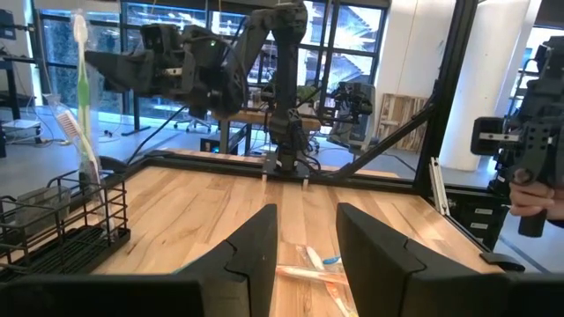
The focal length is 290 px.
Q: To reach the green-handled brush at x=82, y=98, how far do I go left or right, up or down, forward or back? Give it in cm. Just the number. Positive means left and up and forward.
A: [26.2, 0.9, 26.1]
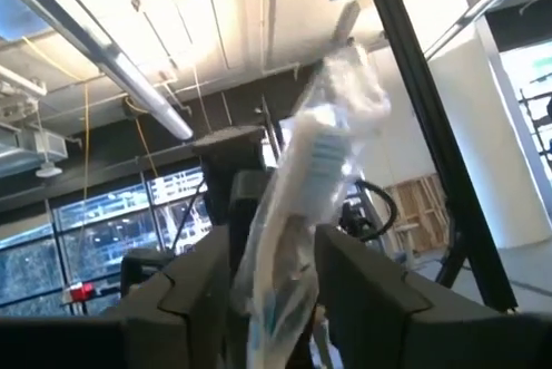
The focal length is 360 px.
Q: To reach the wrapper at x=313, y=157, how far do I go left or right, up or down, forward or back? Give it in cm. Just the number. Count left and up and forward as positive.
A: [-1.1, 2.3, 0.5]
